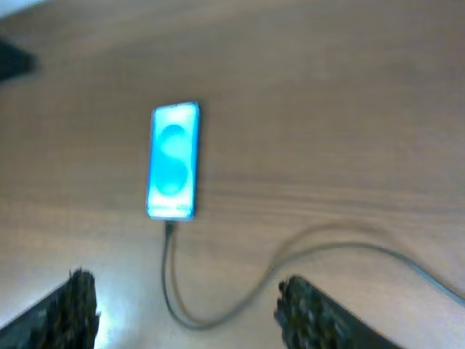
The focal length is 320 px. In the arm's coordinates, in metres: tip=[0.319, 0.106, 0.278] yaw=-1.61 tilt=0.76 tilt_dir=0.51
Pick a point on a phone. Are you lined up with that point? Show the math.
Phone: at (174, 124)
Going straight down, the gripper lands at: (310, 252)
Gap right in the image ≈ -0.168 m
Gap up in the image ≈ 0.171 m
Image right, in the arm's axes = (cos(yaw), sin(yaw)) = (cos(-1.61), sin(-1.61)) = (-0.039, -0.999)
Image up, in the arm's axes = (-sin(yaw), cos(yaw)) = (0.999, -0.039)
Move = gap right × image right + gap up × image up = -0.168 × (-0.039, -0.999) + 0.171 × (0.999, -0.039) = (0.177, 0.161) m
Target = tip + move = (0.319, 0.106) + (0.177, 0.161) = (0.496, 0.267) m
Length of the move = √(0.177² + 0.161²) = 0.239 m
Lined up (within 0.02 m)? 0.239 ≥ 0.02, so no
